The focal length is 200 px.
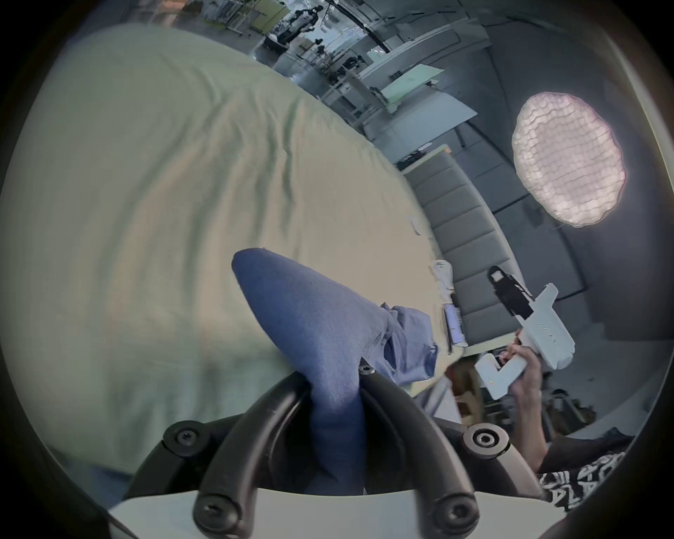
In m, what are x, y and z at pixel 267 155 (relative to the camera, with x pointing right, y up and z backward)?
(-0.113, 0.187, -0.278)

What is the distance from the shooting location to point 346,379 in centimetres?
7.6

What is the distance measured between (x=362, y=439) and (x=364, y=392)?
23 millimetres

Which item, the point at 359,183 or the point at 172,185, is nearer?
the point at 172,185

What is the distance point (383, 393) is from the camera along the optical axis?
0.224 feet

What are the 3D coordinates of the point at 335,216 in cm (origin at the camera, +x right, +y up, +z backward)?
(-0.4, 9.7, -35.3)

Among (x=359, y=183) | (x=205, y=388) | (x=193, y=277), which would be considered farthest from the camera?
(x=359, y=183)

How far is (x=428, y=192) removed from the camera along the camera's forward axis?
1048mm

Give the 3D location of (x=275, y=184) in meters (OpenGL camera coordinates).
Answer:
(-0.091, 0.125, -0.267)

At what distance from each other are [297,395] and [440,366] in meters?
0.535

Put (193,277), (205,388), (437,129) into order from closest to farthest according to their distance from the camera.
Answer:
(205,388) → (193,277) → (437,129)

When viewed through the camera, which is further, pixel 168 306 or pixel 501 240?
pixel 501 240

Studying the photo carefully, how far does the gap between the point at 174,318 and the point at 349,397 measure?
14.4cm

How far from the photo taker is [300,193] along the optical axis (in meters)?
0.304

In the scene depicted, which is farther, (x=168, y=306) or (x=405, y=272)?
(x=405, y=272)

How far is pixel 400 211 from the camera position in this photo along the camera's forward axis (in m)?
0.710

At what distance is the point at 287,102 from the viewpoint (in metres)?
0.434

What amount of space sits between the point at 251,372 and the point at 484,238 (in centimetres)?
104.7

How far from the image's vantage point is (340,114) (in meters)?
3.012

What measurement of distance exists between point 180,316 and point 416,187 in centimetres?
129.2

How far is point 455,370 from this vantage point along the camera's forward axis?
170.3 centimetres

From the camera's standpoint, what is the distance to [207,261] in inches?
6.33

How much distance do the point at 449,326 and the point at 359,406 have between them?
70.5cm
